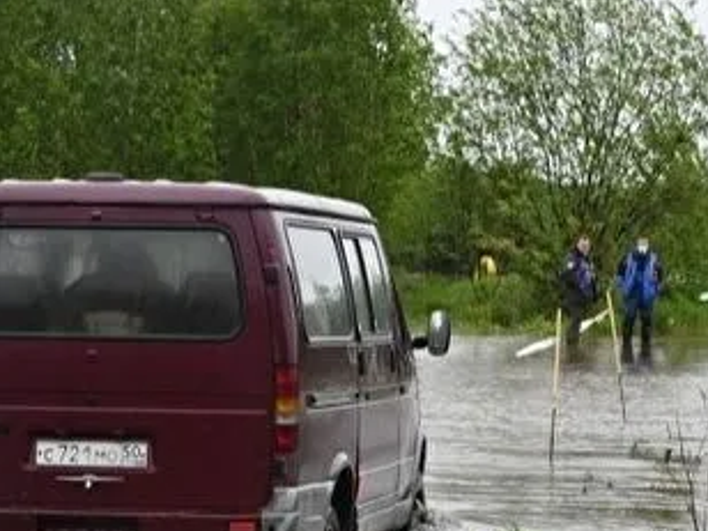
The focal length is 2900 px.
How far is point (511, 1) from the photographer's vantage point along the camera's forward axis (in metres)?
52.0

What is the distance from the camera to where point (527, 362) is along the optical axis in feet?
122

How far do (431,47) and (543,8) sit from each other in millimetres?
13414

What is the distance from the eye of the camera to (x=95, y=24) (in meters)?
59.7

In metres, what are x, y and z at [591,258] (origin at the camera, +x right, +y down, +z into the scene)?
(4.12, -0.12, 50.21)

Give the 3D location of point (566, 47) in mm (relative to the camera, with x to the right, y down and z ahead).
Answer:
(3760, -3865, 51320)

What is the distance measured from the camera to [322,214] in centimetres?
1438

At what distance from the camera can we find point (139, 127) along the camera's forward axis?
59.9 meters

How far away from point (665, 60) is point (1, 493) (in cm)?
3889

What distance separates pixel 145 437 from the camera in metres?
13.2

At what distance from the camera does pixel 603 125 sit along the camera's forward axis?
168 ft

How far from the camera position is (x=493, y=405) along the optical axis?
93.5 feet

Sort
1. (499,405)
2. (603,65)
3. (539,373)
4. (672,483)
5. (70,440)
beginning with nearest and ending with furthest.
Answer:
(70,440) → (672,483) → (499,405) → (539,373) → (603,65)

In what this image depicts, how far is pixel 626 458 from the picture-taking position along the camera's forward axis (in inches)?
884

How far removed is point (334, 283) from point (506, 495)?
534cm

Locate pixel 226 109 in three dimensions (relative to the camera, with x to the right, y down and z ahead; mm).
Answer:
(-2878, -3531, 65848)

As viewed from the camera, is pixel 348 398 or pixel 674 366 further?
pixel 674 366

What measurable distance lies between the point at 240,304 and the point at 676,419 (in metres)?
14.1

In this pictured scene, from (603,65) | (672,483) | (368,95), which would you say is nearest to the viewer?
(672,483)

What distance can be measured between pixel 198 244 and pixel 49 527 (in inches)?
57.5

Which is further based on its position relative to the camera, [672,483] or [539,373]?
[539,373]

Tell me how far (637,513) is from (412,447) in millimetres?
2510

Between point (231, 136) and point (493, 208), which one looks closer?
point (493, 208)
